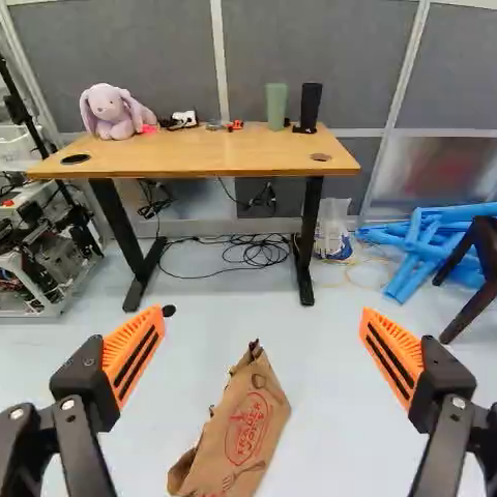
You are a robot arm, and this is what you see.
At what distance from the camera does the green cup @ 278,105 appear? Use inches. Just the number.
42.0

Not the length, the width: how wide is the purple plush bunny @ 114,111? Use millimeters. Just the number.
219

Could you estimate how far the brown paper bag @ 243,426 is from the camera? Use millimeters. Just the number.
687

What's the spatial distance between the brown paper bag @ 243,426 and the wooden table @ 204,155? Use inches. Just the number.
33.9

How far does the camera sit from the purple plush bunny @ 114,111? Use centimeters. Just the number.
93.6

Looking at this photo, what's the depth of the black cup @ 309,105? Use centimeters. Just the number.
110.7

